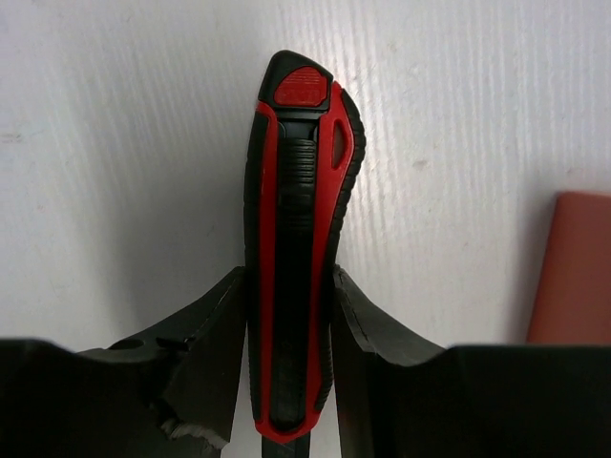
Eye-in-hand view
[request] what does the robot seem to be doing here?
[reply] It seems to be grasping a box cutter, either to pick it up or put it down.
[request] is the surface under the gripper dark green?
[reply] No, it's whitish grey.
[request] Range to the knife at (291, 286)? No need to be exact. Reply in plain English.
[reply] Measured from the camera, the knife at (291, 286) is 13 cm away.
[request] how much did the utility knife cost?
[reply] I can't tell its price from a photo.
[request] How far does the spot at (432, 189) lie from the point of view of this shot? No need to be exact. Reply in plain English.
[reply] The range from the camera to the spot at (432, 189) is 15 cm.
